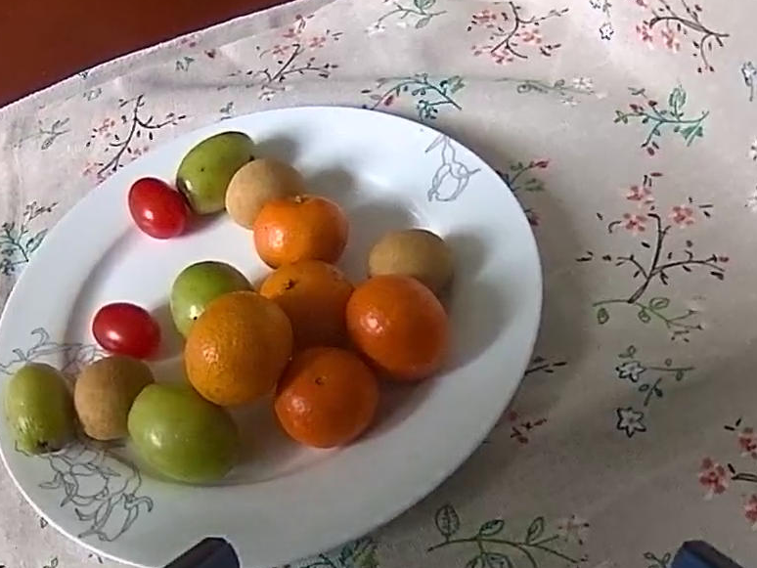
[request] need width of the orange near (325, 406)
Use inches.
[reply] roughly 1.1 in
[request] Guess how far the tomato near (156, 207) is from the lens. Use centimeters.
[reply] roughly 26.5 cm
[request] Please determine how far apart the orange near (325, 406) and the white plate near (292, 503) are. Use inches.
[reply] roughly 1.2 in
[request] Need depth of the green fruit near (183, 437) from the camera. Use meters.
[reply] roughly 0.201 m
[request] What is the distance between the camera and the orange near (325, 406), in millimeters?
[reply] roughly 205 mm
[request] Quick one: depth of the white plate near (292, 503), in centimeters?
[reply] roughly 20.5 cm
